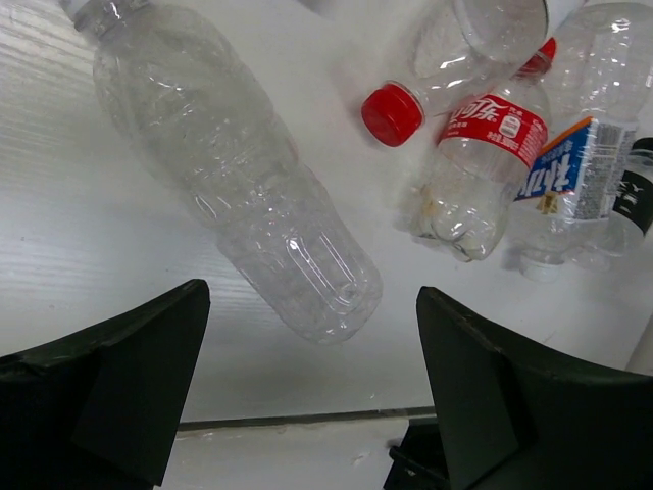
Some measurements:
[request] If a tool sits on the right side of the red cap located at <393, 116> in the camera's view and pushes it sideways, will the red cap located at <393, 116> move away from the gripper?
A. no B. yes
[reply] A
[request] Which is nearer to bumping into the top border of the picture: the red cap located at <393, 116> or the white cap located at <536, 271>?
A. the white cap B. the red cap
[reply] B
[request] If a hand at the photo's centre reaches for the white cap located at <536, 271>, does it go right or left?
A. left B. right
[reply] B
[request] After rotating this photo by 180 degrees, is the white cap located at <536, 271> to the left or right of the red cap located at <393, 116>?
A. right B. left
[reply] B
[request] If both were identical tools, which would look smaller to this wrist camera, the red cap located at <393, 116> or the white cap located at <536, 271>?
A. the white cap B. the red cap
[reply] A
